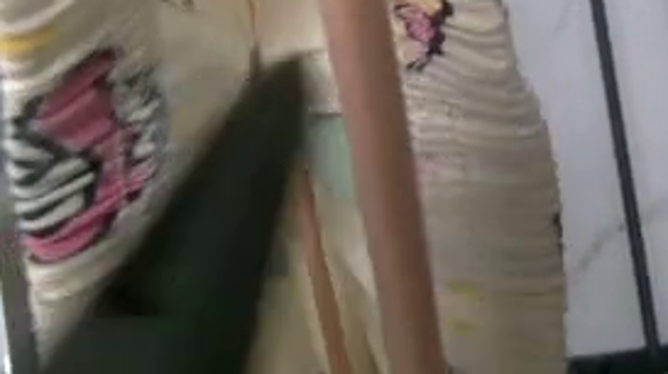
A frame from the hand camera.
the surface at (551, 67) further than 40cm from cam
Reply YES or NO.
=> YES
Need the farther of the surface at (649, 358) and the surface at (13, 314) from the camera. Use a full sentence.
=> Of the pair the surface at (649, 358) and the surface at (13, 314), the one farther out is the surface at (649, 358).
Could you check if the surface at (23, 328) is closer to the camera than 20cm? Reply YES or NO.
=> NO
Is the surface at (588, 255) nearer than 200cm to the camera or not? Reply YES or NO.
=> YES
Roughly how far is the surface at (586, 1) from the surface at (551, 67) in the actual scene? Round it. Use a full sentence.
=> Going straight from the surface at (586, 1) to the surface at (551, 67) covers 12cm.
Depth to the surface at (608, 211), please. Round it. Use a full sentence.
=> From the viewpoint of this photo, the surface at (608, 211) is 110cm away.
